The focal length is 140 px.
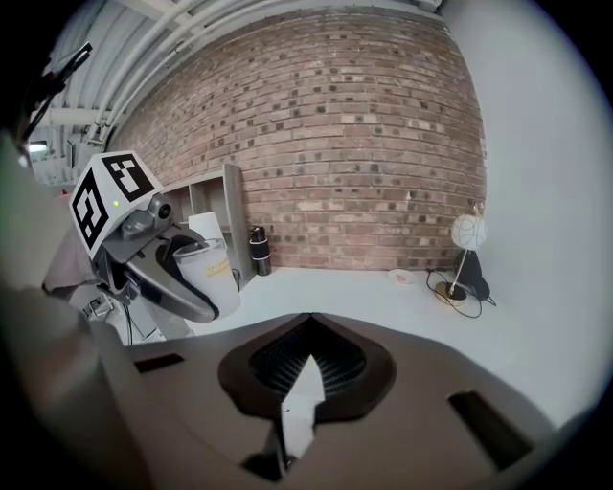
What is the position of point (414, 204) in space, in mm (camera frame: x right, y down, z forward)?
(493, -195, 598)

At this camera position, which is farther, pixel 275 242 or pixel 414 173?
pixel 275 242

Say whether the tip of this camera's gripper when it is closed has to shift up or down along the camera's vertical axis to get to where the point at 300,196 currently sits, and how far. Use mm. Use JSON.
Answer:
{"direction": "up", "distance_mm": 287}

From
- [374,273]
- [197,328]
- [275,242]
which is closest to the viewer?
[197,328]

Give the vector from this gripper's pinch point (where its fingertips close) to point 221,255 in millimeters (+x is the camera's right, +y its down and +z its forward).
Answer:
(-80, -43, 21)

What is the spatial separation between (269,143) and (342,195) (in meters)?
0.45

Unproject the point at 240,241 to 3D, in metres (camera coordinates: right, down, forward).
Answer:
(-0.368, -0.017, 0.718)

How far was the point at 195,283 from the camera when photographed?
108 millimetres

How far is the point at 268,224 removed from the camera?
0.76 metres

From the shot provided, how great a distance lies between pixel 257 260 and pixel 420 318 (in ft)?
2.41

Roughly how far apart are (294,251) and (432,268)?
79.2 centimetres

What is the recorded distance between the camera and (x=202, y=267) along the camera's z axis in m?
0.11

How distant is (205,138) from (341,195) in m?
0.89

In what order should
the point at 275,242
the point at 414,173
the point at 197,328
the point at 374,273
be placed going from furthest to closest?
1. the point at 275,242
2. the point at 374,273
3. the point at 414,173
4. the point at 197,328

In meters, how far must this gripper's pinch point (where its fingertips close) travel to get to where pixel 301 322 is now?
0.01

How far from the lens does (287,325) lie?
8.7 cm

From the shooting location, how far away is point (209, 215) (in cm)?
51.0

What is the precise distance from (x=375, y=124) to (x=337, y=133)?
18.2 centimetres

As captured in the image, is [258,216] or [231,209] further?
[258,216]

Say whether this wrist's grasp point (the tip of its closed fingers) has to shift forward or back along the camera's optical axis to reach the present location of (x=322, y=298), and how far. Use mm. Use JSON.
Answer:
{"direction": "forward", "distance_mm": 456}

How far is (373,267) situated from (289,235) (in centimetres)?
47.5

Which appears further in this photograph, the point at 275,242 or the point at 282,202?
the point at 275,242

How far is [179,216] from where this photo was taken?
80.3 centimetres

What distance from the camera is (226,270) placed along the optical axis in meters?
0.13

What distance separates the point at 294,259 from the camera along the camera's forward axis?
801 mm

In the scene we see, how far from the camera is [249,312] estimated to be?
1.611ft

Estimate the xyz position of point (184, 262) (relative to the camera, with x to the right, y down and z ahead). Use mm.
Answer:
(-111, 16, 103)
